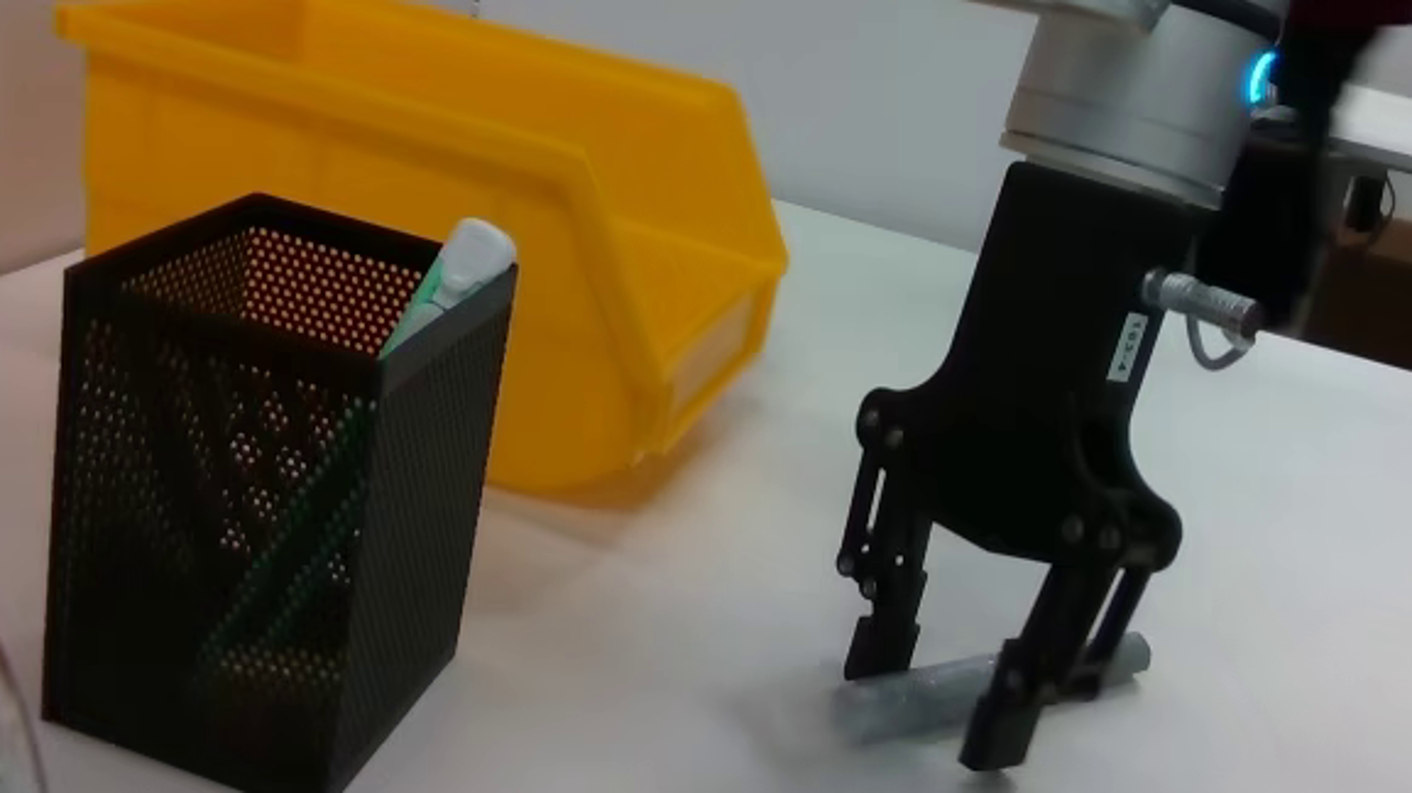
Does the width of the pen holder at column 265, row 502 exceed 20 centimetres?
No

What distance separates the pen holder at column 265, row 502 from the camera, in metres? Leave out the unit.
0.306

